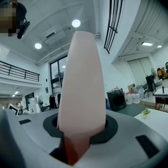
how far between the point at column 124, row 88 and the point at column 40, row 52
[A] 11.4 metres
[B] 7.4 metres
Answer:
B
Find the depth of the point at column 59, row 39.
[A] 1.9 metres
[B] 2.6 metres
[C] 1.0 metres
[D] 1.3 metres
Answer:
B
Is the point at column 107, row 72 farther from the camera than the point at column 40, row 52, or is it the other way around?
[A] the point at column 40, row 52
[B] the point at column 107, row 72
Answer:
A
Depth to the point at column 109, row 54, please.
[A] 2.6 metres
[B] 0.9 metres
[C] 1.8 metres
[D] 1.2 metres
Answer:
A
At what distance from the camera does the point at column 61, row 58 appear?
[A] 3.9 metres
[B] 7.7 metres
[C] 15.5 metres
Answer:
A
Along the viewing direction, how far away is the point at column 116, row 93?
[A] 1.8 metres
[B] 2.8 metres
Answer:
A
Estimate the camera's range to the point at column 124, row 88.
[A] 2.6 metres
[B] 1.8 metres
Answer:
A
